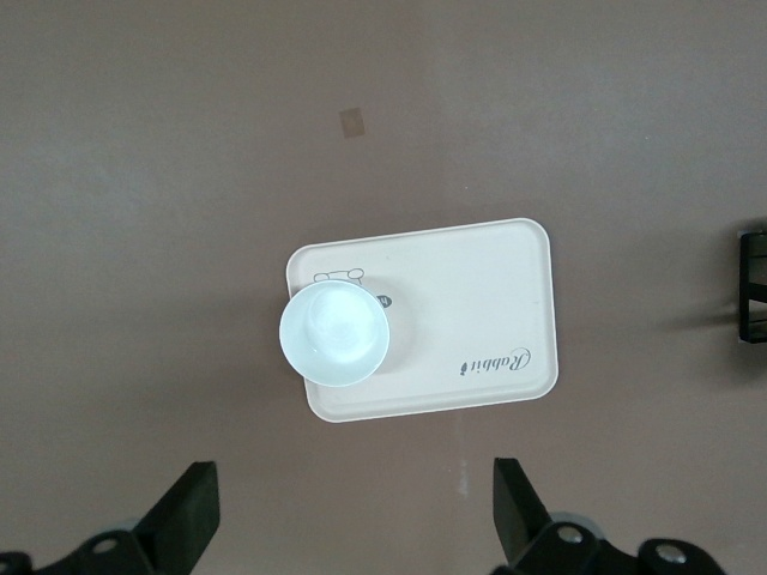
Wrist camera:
Q: What would you say the width of the white bowl at [333, 324] is?
A. 4.7 cm
B. 11.8 cm
C. 7.5 cm
D. 3.0 cm
A: B
Q: Distance of the white bowl at [333, 324] from the lens?
A. 109.2 cm
B. 53.9 cm
A: B
